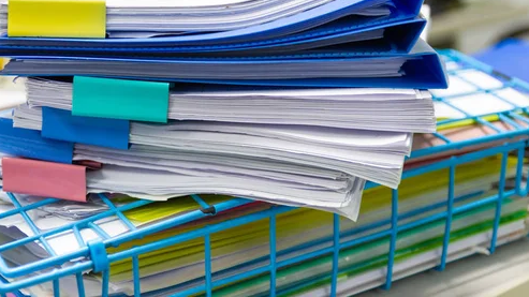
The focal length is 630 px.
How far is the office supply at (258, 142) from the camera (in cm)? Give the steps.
Opposite edges: (14, 111), (405, 160)
Actual size ≈ 29.9 cm
Apparent size = sqrt((405 - 14)^2 + (160 - 111)^2) = 394 px
Distance from the camera = focal length * actual size / apparent size = 630 * 29.9 / 394 = 47.8 cm
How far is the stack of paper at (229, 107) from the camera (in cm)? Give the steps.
Opposite edges: (25, 89), (434, 112)
Actual size ≈ 30.5 cm
Apparent size = sqrt((434 - 25)^2 + (112 - 89)^2) = 410 px
Distance from the camera = focal length * actual size / apparent size = 630 * 30.5 / 410 = 46.9 cm
